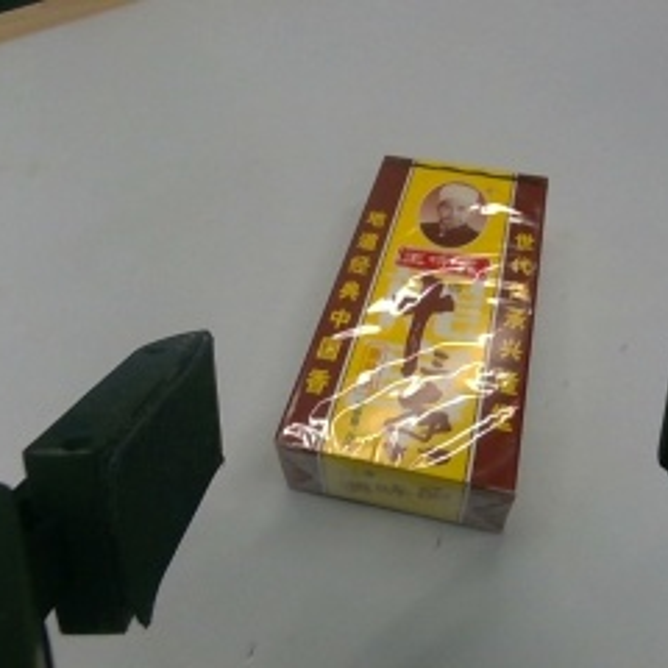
Measured across, the box @ (404, 416) comes to 5.8 centimetres.
The camera is separated from the box @ (404, 416) by 14.9 centimetres.
